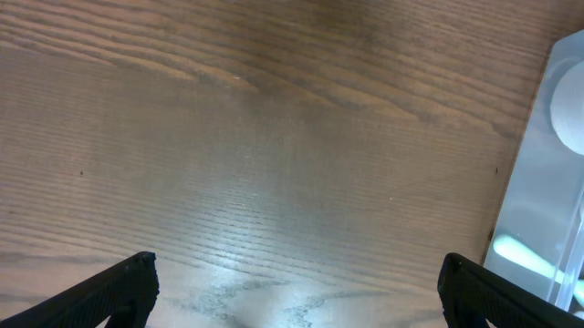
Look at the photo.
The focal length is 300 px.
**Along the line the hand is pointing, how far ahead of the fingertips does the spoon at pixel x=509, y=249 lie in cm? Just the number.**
17.3

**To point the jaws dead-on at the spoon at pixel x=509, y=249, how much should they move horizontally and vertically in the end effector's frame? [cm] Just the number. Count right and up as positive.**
+23.3, -14.9

